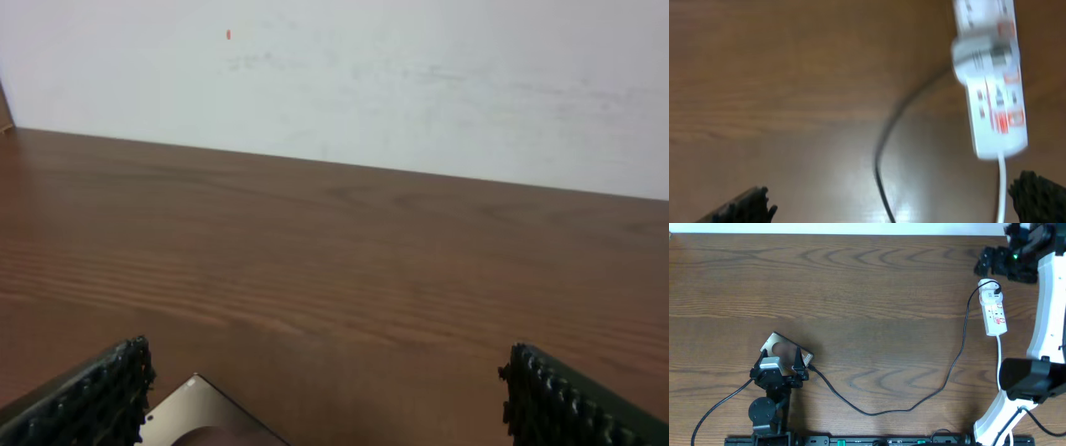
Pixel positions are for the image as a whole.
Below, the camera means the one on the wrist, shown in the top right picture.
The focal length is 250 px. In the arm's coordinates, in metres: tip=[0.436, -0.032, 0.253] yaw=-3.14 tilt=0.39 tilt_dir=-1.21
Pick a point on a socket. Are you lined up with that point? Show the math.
Socket: at (989, 73)
Going straight down, the gripper lands at: (908, 123)
Offset right in the image ≈ 0.090 m
Offset up in the image ≈ 0.064 m
Image right, in the arm's axes = (cos(yaw), sin(yaw)) = (cos(-3.14), sin(-3.14)) = (-1.000, -0.002)
Image up, in the arm's axes = (-sin(yaw), cos(yaw)) = (0.002, -1.000)
Move = offset right × image right + offset up × image up = 0.090 × (-1.000, -0.002) + 0.064 × (0.002, -1.000) = (-0.090, -0.064) m
New position = tip + move = (0.436, -0.032) + (-0.090, -0.064) = (0.346, -0.096) m
Distance to move = √((-0.090)² + (-0.064)²) = 0.110 m
Lined up (within 0.02 m)? 0.110 ≥ 0.02, so no
